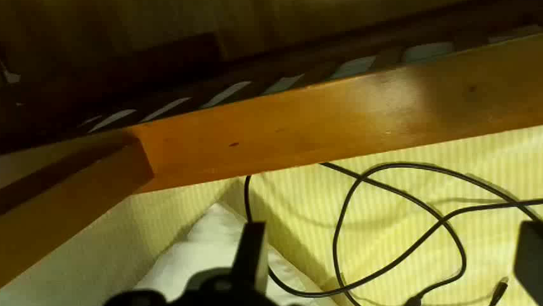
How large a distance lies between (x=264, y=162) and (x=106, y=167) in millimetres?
128

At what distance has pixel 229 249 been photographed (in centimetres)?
46.4

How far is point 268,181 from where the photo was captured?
0.529 metres

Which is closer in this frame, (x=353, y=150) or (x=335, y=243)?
(x=353, y=150)

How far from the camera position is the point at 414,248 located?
495mm

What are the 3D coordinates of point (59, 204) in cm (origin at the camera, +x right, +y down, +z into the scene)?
(-13.9, 3.5, 31.7)

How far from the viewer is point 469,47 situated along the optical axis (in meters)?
0.340

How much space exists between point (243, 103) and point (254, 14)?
40.11 inches

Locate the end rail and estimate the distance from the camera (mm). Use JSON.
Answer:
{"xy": [406, 107], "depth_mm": 352}

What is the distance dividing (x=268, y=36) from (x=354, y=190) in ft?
3.099

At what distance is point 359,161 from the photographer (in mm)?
483

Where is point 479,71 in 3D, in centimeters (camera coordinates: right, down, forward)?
(14.8, -5.8, 32.4)

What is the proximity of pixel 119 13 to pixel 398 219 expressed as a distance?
1278 mm

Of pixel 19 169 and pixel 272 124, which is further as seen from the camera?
pixel 19 169

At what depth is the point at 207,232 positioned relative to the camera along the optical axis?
0.472m

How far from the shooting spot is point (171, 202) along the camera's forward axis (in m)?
0.562

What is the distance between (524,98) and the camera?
32.1 centimetres

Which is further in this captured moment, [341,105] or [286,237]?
[286,237]
